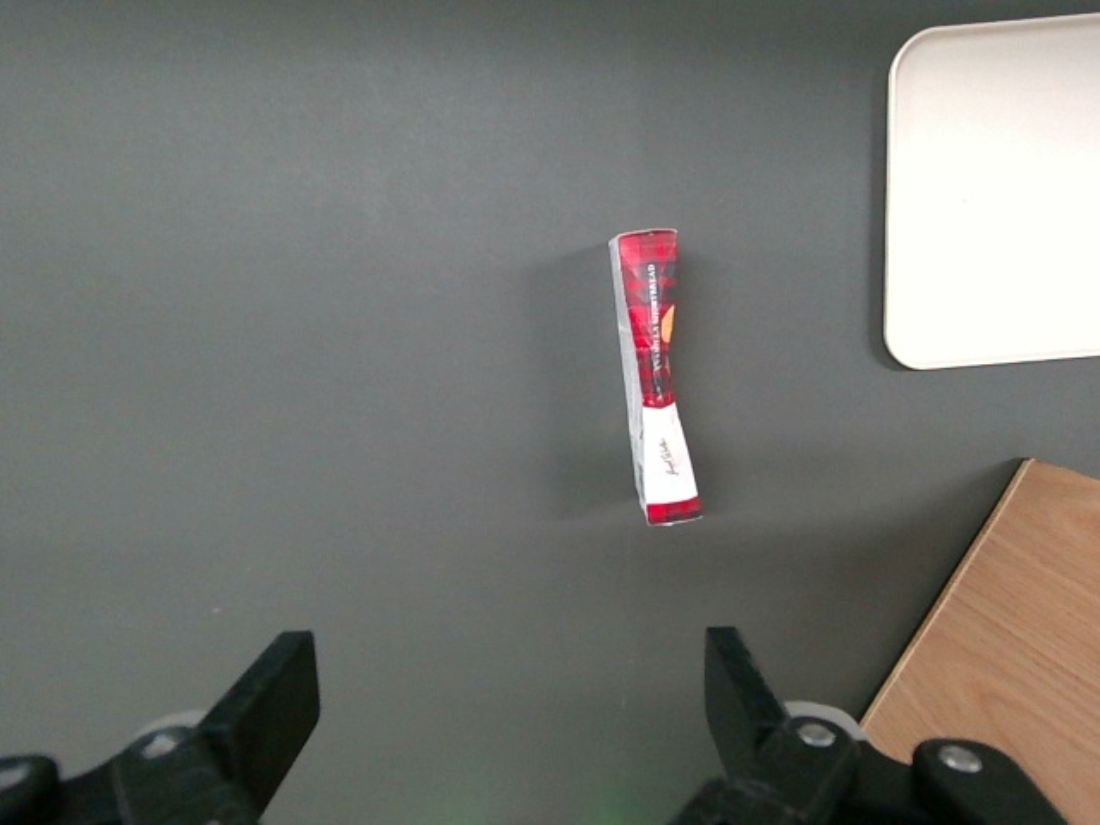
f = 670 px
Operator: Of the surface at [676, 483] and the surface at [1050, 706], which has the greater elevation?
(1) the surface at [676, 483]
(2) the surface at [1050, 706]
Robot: 2
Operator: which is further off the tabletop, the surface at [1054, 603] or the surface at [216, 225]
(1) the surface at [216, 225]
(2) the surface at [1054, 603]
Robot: 2
